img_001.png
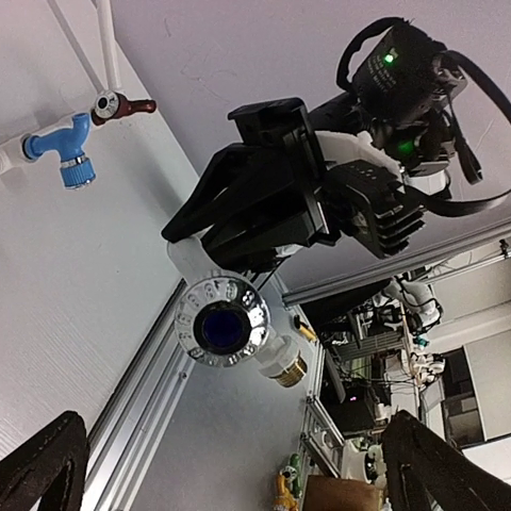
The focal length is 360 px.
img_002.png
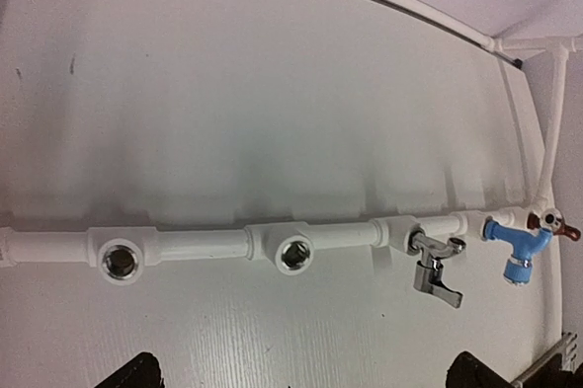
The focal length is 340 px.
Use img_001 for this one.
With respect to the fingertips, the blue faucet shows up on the left side of the frame.
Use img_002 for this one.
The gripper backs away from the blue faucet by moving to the left.
